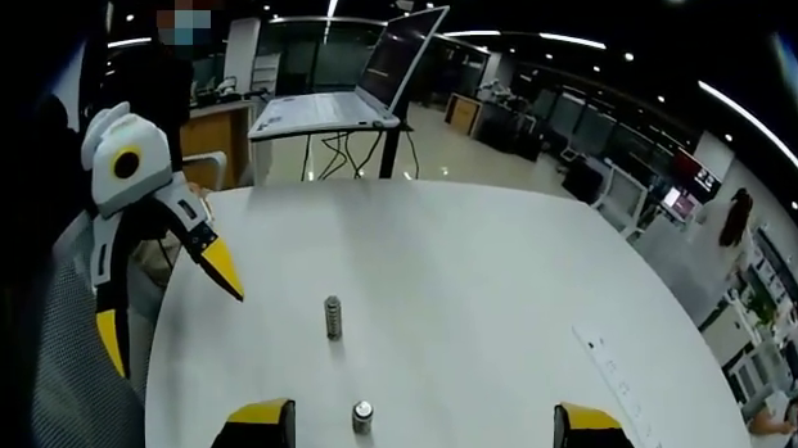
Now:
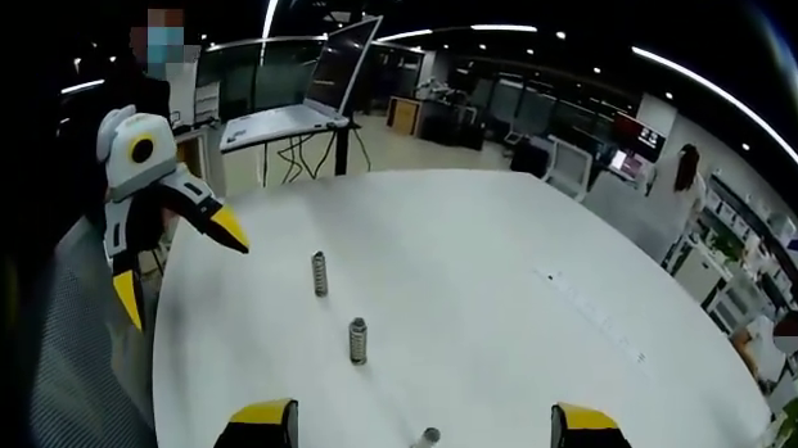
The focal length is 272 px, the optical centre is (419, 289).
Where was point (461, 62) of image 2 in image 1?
[526, 68]
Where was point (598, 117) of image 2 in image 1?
[655, 147]
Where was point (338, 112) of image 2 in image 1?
[388, 109]
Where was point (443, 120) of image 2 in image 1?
[502, 125]
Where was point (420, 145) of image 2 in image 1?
[476, 147]
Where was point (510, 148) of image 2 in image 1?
[565, 164]
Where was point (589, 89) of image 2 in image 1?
[650, 116]
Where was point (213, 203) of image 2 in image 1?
[207, 232]
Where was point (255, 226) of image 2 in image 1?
[277, 233]
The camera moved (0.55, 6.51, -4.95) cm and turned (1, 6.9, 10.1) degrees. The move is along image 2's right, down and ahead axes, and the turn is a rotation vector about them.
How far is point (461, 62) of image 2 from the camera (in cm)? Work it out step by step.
Match in image 1: (526, 68)
Lens distortion: too large to triangulate
Estimated depth ≈ 395.4 cm
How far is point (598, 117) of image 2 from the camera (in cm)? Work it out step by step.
Match in image 1: (655, 147)
Lens distortion: too large to triangulate
Estimated depth ≈ 326.4 cm
